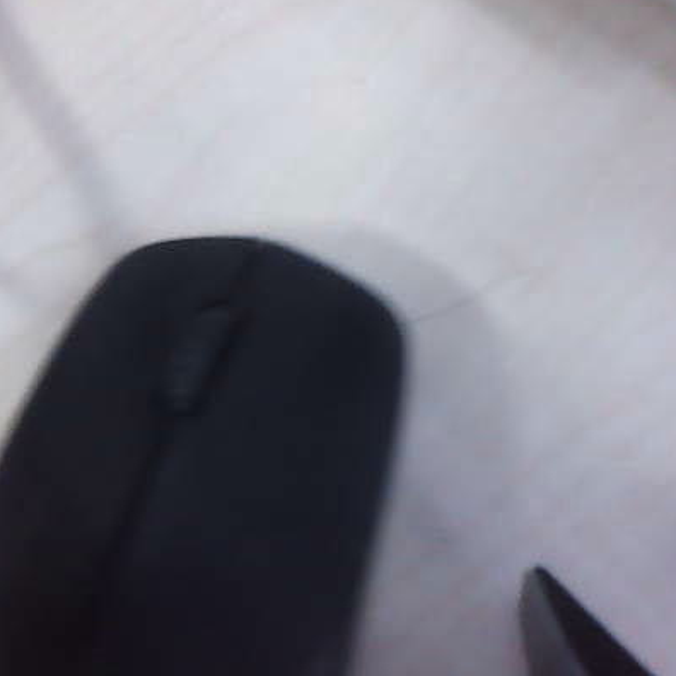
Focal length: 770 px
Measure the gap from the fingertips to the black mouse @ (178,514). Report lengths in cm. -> 1.4
